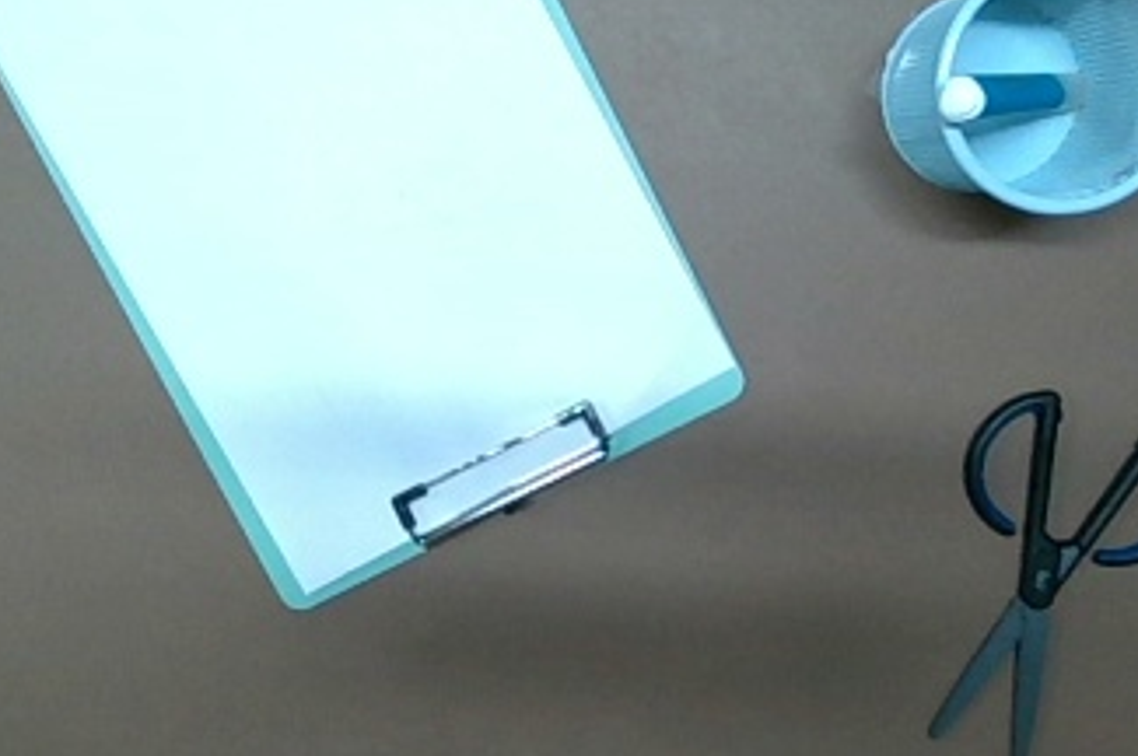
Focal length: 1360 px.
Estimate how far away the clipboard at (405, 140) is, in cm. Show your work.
Real size ~ 22.1 cm
Edges: (117, 290), (583, 49)
Size in the image = sqrt((583 - 117)**2 + (290 - 49)**2) = 525 px
Distance from the camera = focal length * real size / size in the image = 1360 * 22.1 / 525 = 57.2 cm
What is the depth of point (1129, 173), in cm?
46.9
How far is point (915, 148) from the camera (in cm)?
52.5
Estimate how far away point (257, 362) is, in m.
0.578
